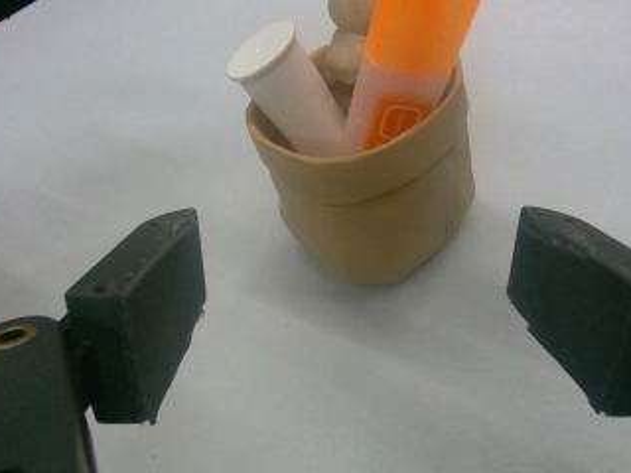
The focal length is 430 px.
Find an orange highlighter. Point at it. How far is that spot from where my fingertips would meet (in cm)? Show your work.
Where the fingertips would meet: at (360, 261), depth ~ 11.2 cm
Orange highlighter: at (419, 28), depth ~ 11.5 cm
Forward = object depth - fingertip depth = 11.5 - 11.2 = 0.3 cm
Right of the fingertips ~ 1.6 cm
Down from the fingertips ~ -6.3 cm
Distance = sqrt(forward**2 + right**2 + down**2) = sqrt(0.3**2 + 1.6**2 + (-6.3)**2) = 6.5 cm
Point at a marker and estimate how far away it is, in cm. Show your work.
Position in the image: (273, 69)
Edges: (265, 111), (322, 80)
Size in the image = sqrt((322 - 265)**2 + (111 - 80)**2) = 65 px
Actual size ~ 2.2 cm
Distance from the camera = focal length * actual size / size in the image = 430 * 2.2 / 65 = 14.6 cm
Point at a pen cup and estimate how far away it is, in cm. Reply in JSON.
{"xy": [375, 203], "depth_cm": 14.1}
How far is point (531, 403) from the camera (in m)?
0.147
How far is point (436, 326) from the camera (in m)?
0.171
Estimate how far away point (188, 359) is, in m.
0.182
